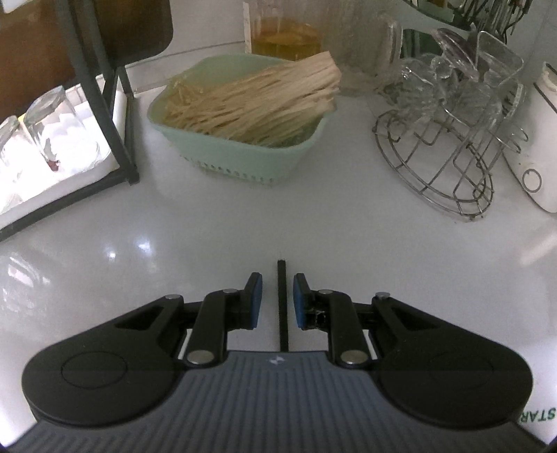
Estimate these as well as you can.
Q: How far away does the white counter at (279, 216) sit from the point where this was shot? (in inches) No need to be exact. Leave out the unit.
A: 8
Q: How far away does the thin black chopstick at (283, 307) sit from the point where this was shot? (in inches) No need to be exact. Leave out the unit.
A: 7
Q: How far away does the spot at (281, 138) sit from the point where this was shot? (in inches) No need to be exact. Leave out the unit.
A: 7
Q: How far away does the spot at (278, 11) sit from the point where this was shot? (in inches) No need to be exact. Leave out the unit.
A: 8
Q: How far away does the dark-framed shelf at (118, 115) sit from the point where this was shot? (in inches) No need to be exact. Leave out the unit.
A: 9
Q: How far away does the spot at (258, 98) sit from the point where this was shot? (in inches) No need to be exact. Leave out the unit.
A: 7
